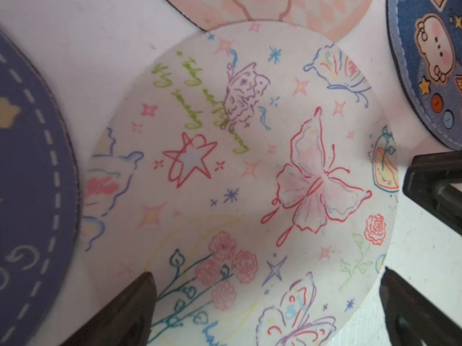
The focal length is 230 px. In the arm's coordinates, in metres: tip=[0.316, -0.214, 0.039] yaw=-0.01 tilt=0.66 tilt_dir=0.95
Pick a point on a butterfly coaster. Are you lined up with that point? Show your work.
Butterfly coaster: at (242, 185)
Going straight down, the gripper lands at: (243, 262)
Gap right in the image ≈ -0.001 m
Gap up in the image ≈ 0.037 m
Image right, in the arm's axes = (cos(yaw), sin(yaw)) = (cos(-0.01), sin(-0.01)) = (1.000, -0.010)
Image up, in the arm's axes = (-sin(yaw), cos(yaw)) = (0.010, 1.000)
Move = gap right × image right + gap up × image up = -0.001 × (1.000, -0.010) + 0.037 × (0.010, 1.000) = (-0.001, 0.037) m
Target = tip + move = (0.316, -0.214) + (-0.001, 0.037) = (0.315, -0.177) m
Length of the move = √((-0.001)² + 0.037²) = 0.037 m
Lined up (within 0.02 m)? 0.037 ≥ 0.02, so no
